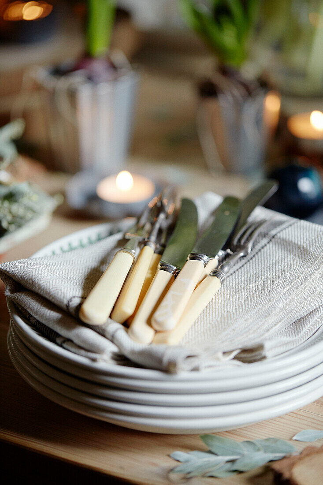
From where the picture was taken, the butter knife at (165, 271) is about 471 millimeters away.
